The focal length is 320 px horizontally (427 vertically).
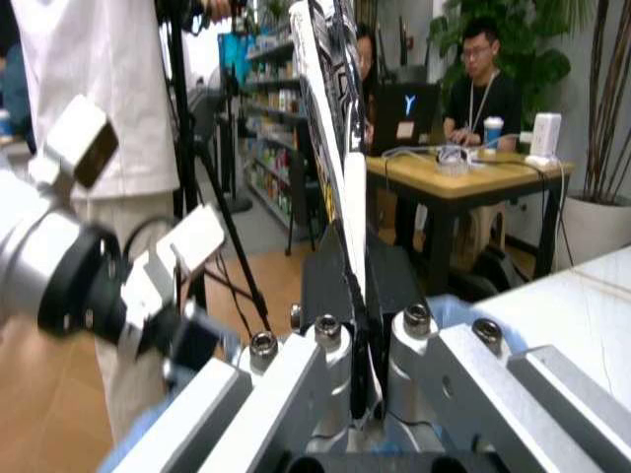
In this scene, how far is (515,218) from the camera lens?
8.741 ft

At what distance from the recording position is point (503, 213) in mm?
2226

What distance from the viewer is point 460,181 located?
3.825 ft

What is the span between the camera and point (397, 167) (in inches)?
53.28

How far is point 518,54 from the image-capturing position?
216.1 cm

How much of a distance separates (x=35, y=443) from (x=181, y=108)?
3.802 ft

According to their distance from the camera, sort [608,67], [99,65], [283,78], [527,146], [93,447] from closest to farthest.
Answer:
1. [99,65]
2. [93,447]
3. [527,146]
4. [608,67]
5. [283,78]

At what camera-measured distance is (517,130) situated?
1856 millimetres

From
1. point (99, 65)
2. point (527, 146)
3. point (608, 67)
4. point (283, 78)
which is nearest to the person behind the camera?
point (99, 65)

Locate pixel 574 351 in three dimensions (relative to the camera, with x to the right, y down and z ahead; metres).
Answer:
(0.304, 0.098, 0.372)

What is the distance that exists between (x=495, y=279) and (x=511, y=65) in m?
1.195

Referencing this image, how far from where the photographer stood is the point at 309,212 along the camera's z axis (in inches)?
82.59

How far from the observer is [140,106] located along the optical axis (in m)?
0.751

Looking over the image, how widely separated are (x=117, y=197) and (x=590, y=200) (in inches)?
96.90

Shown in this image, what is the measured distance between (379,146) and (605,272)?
3.548ft

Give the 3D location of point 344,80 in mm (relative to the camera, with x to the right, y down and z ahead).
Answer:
(12, -47, 124)

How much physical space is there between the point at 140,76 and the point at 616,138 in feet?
8.832

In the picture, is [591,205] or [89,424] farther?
[591,205]

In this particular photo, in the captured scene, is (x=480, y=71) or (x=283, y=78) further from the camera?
(x=283, y=78)

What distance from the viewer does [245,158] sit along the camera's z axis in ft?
14.999

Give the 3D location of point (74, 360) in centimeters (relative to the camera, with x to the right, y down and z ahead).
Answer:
(-119.3, 44.8, 157.0)

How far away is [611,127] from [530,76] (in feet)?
1.797
